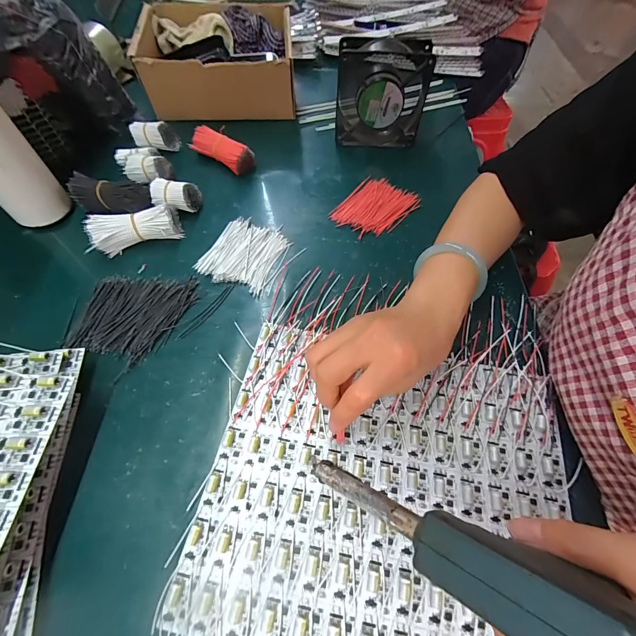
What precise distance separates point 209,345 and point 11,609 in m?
0.214

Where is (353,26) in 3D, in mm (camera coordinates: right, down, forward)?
(70, -579, 640)

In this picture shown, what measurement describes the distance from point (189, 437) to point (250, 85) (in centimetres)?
46.6

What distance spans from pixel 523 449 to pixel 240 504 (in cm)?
24.4

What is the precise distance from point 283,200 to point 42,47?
0.967 feet

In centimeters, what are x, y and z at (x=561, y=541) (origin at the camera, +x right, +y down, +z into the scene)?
(12.6, 11.6, 16.1)

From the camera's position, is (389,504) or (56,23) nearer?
(389,504)

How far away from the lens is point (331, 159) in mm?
467

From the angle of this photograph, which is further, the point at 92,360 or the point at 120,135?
the point at 120,135

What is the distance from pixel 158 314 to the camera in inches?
13.07

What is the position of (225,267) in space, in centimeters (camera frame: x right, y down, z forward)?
(-10.4, -5.6, 36.2)

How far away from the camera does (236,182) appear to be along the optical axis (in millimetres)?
440

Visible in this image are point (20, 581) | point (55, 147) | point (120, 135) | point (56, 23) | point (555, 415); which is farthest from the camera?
point (120, 135)

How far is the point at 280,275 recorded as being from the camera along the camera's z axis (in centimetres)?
36.7

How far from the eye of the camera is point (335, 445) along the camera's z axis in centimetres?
27.4

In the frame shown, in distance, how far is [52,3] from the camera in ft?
1.138

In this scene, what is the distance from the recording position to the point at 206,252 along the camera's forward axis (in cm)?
37.7

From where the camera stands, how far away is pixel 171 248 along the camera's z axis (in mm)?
383

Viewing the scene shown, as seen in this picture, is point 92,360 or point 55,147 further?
point 55,147

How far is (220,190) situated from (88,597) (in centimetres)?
41.9

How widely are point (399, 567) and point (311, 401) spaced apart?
14.1 cm

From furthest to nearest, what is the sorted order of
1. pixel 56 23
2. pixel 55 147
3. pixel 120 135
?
1. pixel 120 135
2. pixel 55 147
3. pixel 56 23

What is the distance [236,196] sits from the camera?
1.396ft
